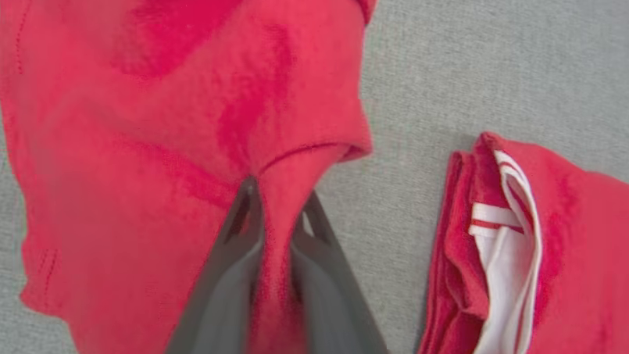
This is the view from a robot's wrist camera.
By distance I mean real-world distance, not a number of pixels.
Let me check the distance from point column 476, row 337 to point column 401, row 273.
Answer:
4.6cm
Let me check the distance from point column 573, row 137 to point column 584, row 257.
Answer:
8.0cm
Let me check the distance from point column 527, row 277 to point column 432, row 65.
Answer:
12.4cm
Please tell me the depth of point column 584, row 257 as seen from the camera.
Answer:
21.9cm
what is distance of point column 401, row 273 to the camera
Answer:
22.0cm
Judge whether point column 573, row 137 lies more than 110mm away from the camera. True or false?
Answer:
true
